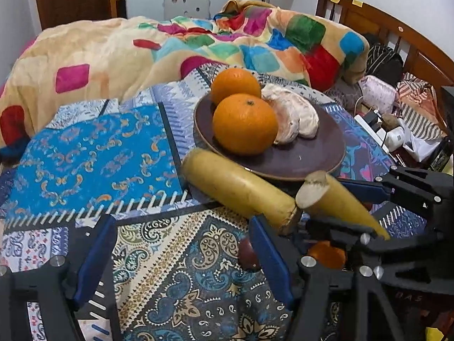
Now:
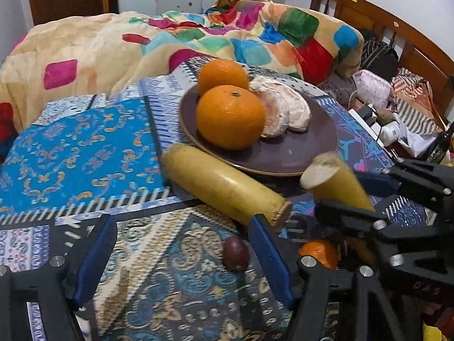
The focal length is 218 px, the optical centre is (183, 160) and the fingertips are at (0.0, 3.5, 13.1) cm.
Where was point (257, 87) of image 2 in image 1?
[268, 95]
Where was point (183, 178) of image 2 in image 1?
[202, 182]
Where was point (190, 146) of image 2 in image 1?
[208, 152]
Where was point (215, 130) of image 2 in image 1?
[230, 137]
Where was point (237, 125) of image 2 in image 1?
[251, 133]
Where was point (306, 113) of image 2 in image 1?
[315, 121]
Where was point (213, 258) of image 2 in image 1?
[230, 258]
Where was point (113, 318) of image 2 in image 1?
[134, 316]
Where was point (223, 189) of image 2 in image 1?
[239, 192]
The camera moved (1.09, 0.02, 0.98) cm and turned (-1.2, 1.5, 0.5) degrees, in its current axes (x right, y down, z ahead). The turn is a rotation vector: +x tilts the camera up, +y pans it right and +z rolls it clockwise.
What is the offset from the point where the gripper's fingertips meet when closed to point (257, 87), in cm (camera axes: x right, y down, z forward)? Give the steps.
Same point in image 1: (268, 95)
Lens distortion: too large to triangulate
Depth ≈ 25.3 cm
Right of the camera ≈ 9.3 cm
Down from the camera ≈ -9.2 cm
Offset = (right, down, depth) − fingertips = (9.3, -9.2, 25.3) − (0.0, 3.5, 13.1) = (9.3, -12.7, 12.2) cm
Between the fingers? no
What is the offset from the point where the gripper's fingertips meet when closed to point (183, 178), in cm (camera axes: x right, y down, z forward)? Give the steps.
Same point in image 1: (202, 182)
Lens distortion: too large to triangulate
Depth ≈ 17.3 cm
Right of the camera = (x − centre x) × depth ÷ focal length = (183 − 183) × 17.3 ÷ 218 = 0.0 cm
Down from the camera = (y − centre y) × depth ÷ focal length = (178 − 160) × 17.3 ÷ 218 = 1.4 cm
Offset = (right, down, depth) − fingertips = (0.0, 1.4, 17.3) − (0.0, 3.5, 13.1) = (0.0, -2.1, 4.2) cm
Between the fingers? no
